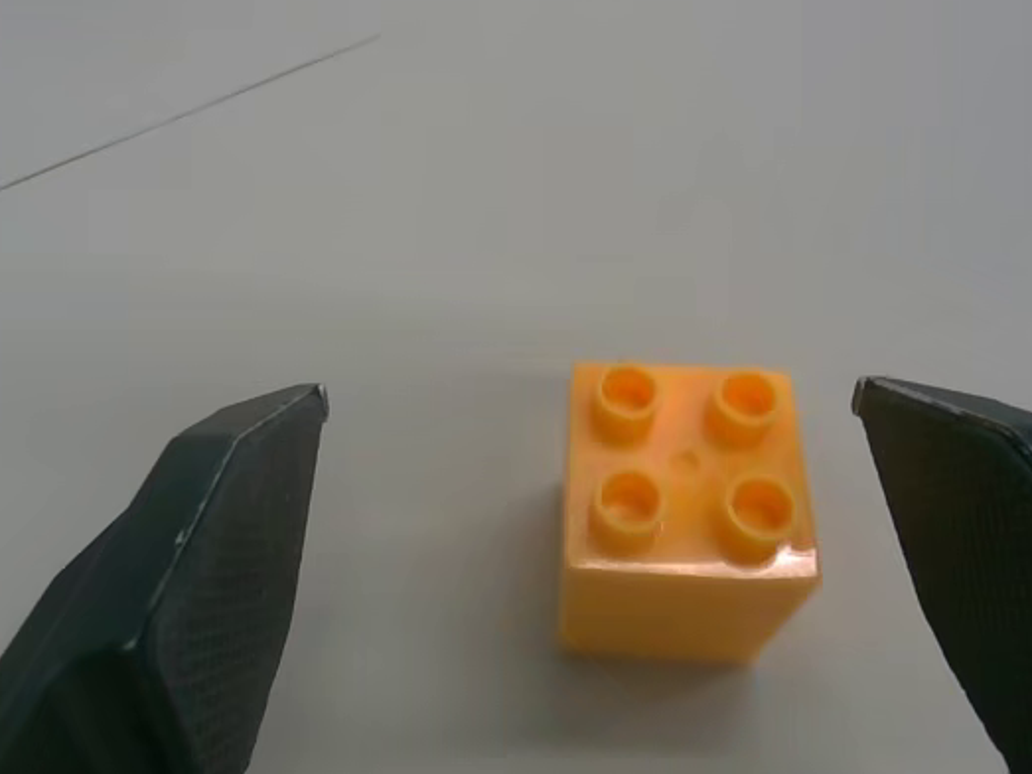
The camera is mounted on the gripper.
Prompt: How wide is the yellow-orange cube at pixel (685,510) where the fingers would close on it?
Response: My estimate is 3.1 cm.

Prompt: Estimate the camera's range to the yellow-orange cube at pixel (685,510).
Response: It's about 9.8 cm away.

